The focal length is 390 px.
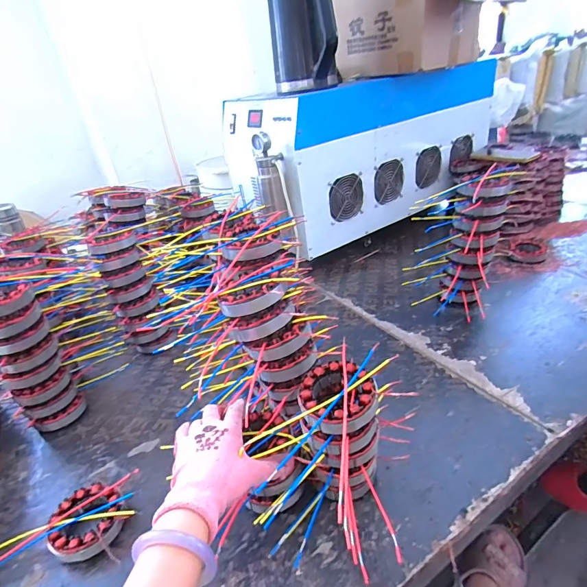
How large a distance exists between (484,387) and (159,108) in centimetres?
142.7

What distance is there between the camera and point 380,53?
0.921 metres

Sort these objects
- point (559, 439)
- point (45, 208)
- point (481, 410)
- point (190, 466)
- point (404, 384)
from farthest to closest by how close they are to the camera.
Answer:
1. point (45, 208)
2. point (404, 384)
3. point (481, 410)
4. point (559, 439)
5. point (190, 466)

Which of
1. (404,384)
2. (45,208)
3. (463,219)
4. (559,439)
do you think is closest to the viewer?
(559,439)

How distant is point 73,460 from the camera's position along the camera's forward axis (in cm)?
58.7

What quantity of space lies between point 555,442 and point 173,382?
1.995ft

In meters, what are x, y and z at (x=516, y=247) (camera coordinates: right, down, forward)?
(0.542, -0.111, 0.936)

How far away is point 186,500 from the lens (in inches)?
13.00

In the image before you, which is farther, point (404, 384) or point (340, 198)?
point (340, 198)

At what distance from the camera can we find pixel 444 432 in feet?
1.799

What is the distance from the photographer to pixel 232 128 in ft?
3.441

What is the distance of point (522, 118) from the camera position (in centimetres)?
196.5

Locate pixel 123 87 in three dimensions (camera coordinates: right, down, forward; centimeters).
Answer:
(-60.4, -73.0, 136.6)

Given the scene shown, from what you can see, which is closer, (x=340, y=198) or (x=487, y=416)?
(x=487, y=416)

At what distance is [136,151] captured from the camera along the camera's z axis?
1476 millimetres

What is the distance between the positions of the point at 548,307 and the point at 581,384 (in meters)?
0.227

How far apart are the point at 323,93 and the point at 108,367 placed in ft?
2.406

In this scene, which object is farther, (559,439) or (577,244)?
(577,244)

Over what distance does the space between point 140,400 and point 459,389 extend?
54.0 centimetres

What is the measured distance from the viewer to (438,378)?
63.1 cm

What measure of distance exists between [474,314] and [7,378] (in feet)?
2.648

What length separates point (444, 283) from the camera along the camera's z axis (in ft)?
2.679

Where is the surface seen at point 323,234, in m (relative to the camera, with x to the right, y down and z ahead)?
(0.076, -0.149, 0.982)
